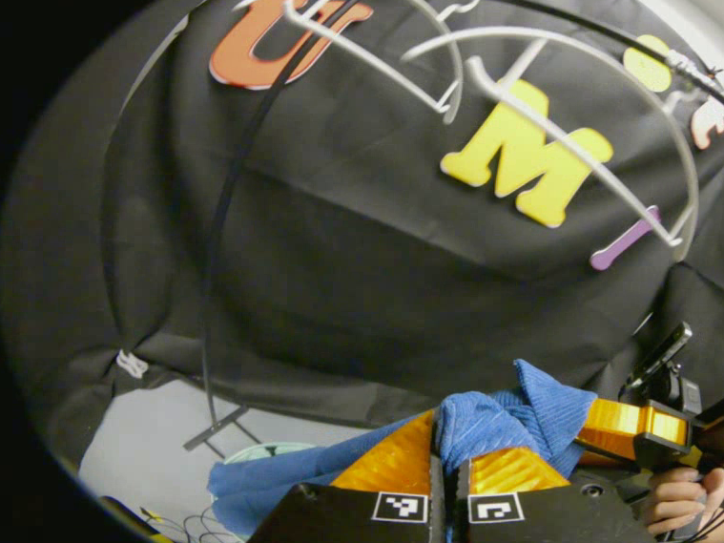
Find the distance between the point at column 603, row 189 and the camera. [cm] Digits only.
50.4

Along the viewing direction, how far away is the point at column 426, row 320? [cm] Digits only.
69.8

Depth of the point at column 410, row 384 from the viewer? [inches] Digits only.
33.7

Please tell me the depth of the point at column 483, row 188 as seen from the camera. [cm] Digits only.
53.2

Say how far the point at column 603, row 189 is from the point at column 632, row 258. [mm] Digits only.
255

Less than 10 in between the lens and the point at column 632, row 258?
Nope

